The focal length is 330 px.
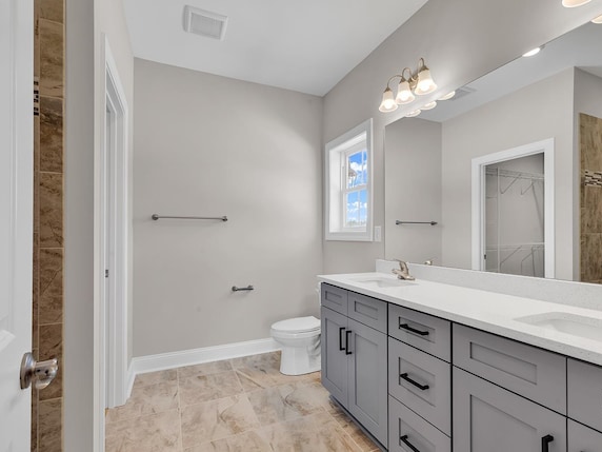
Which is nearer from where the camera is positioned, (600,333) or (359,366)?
(600,333)

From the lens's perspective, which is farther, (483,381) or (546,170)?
(546,170)

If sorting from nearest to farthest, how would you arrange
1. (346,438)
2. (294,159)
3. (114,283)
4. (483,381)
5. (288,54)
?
(483,381) < (346,438) < (114,283) < (288,54) < (294,159)

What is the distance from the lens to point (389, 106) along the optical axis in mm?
2225

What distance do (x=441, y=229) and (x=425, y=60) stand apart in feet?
3.56

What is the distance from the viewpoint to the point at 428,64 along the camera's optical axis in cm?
204

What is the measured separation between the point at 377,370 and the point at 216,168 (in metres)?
2.17

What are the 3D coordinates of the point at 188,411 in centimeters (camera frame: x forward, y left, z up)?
(211, 71, -118)

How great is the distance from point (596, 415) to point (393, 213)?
5.50ft

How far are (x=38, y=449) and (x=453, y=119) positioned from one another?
8.04 ft

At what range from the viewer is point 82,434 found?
1.36 m

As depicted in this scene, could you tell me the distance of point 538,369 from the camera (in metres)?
0.90

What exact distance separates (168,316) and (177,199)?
100 cm

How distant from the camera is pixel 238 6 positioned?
2130mm

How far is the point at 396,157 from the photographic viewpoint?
2.34 meters

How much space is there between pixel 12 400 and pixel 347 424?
1.78 meters

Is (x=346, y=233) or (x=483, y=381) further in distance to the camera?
(x=346, y=233)

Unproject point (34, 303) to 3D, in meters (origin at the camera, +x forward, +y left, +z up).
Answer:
(1.25, 0.99, -0.29)

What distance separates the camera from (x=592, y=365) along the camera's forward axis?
79 centimetres

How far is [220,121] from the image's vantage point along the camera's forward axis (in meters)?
3.01

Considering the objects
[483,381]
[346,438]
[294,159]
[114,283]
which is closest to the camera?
[483,381]

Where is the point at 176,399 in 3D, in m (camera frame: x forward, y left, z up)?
(2.26, 0.85, -1.19)

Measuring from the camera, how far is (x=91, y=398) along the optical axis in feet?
4.45
